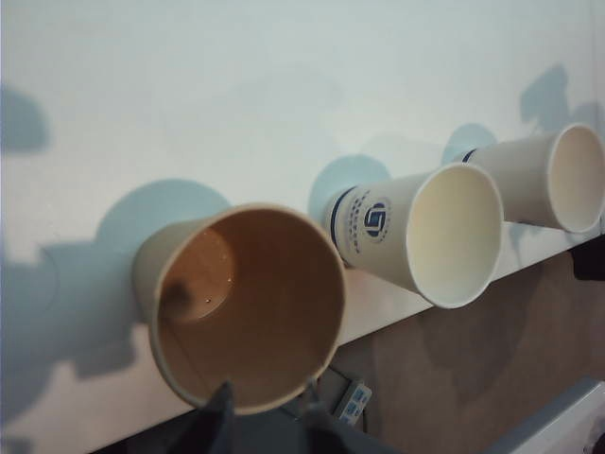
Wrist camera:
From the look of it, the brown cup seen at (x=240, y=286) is 24.3 centimetres from the camera.
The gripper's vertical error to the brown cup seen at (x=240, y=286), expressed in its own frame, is 6.7 centimetres down.
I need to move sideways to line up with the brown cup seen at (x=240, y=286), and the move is 3.2 centimetres left.
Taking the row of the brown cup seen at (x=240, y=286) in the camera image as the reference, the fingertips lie below it.
